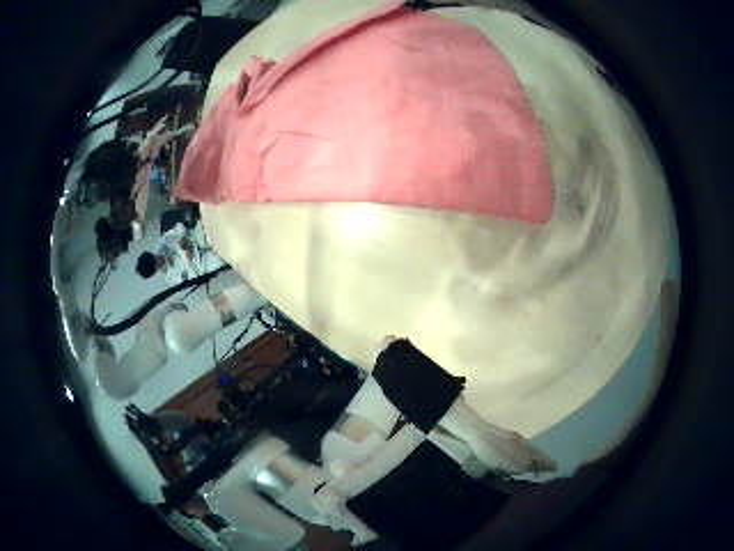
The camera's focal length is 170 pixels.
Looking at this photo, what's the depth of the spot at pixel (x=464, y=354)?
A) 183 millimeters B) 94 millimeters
A)
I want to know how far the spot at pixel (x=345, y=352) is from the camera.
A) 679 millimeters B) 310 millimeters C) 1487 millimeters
B)
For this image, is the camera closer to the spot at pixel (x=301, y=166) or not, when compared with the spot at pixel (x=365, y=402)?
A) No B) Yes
B)
